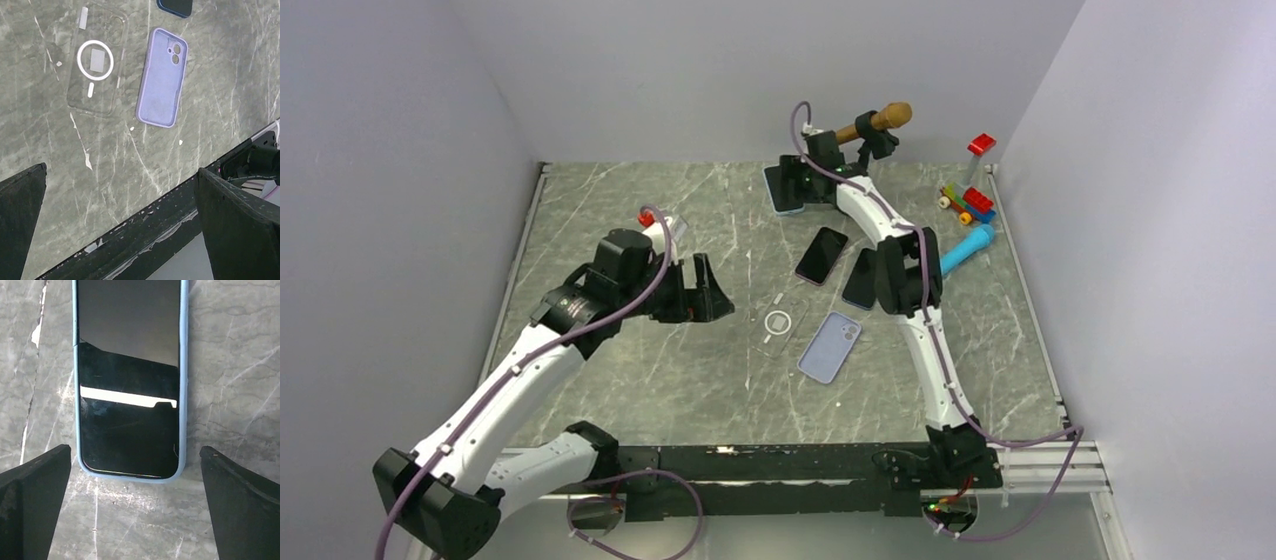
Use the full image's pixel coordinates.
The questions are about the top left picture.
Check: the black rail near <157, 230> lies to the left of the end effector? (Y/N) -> N
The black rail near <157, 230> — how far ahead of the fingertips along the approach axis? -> 8 cm
